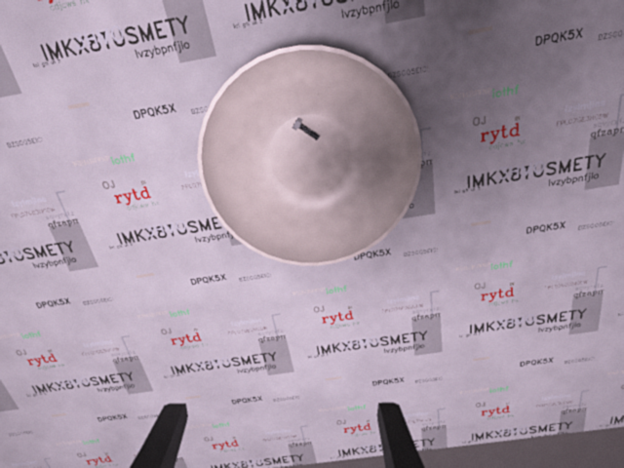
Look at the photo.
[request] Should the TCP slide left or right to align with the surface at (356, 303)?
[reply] Right.
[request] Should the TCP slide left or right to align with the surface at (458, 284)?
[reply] Right.
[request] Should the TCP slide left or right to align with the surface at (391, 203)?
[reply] Right.
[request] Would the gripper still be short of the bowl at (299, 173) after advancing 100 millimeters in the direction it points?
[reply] Yes.
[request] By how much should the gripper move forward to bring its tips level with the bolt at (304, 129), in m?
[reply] 0.254 meters.
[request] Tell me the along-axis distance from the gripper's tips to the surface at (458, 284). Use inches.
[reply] 10.3 inches.
